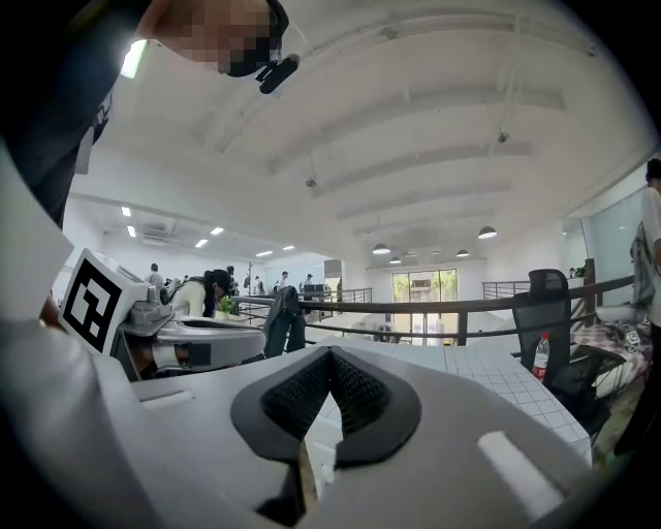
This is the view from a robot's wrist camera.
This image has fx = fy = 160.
depth to the point at (206, 211):
1.89m
estimated 3D distance, the point at (206, 211) to the point at (427, 143):
3.90m
3D dist the point at (305, 156) to the point at (195, 180):
1.87m
the point at (427, 143) distance to camera:
2.13m
camera range to the point at (444, 159):
2.33m
lens-to-point at (451, 223) distance:
4.14m
farther one between the point at (402, 191) and the point at (305, 156):
The point at (402, 191)
